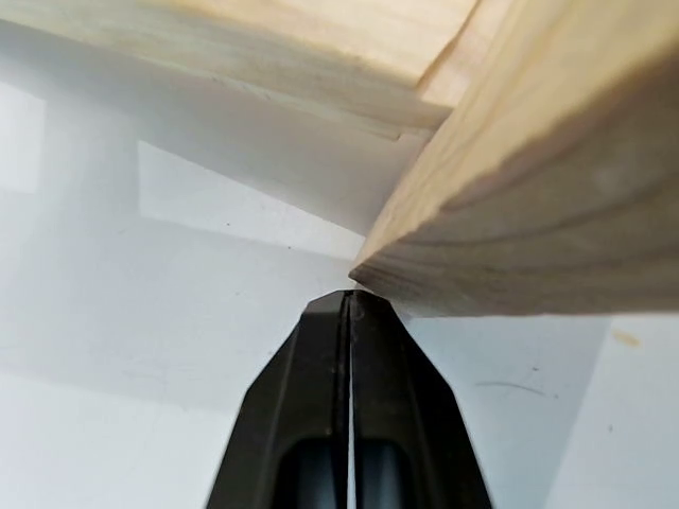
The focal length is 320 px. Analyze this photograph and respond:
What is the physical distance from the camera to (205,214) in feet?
0.321

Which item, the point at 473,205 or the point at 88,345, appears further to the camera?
the point at 88,345

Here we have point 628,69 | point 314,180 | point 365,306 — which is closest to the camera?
point 628,69

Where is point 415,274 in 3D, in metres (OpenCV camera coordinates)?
(0.015, -0.001, 0.068)

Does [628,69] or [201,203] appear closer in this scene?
[628,69]

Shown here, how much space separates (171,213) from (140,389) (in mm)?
51

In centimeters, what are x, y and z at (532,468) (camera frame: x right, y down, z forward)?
(5.2, 5.3, 9.0)

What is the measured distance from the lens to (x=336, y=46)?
0.192ft

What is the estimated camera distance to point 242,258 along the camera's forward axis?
0.315ft

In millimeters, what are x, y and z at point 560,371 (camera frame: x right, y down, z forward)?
(63, 28, 96)

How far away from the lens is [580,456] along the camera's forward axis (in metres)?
0.090

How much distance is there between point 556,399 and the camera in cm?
9.4

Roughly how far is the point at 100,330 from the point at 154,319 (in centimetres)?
1.5

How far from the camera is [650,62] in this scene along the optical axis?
2.9 centimetres

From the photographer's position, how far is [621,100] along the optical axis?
30mm

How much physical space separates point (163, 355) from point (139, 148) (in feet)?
0.211

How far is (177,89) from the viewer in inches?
4.11

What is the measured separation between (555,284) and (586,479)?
0.251 feet

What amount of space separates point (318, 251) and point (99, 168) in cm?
7.2

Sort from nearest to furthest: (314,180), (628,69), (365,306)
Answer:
(628,69) < (365,306) < (314,180)

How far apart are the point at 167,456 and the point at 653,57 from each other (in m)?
0.118

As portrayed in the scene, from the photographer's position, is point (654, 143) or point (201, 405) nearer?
point (654, 143)

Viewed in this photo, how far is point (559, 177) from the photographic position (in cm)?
3.6
